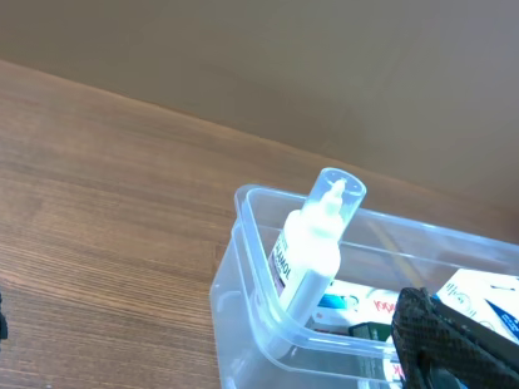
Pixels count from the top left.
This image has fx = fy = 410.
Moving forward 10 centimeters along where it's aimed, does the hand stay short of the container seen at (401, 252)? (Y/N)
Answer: Y
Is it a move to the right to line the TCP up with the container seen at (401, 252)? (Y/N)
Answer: Y
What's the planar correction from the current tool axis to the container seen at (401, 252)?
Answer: right: 17.5 centimeters; down: 15.2 centimeters
